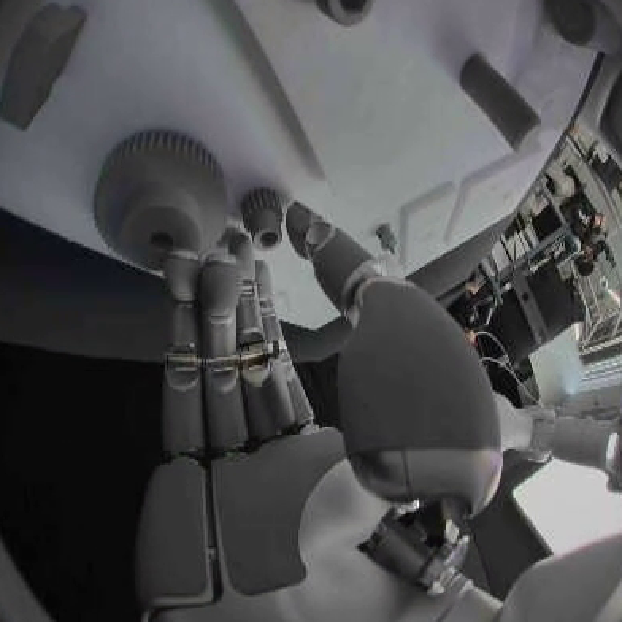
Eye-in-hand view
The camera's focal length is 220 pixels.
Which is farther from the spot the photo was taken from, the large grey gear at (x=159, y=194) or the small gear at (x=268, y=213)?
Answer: small gear
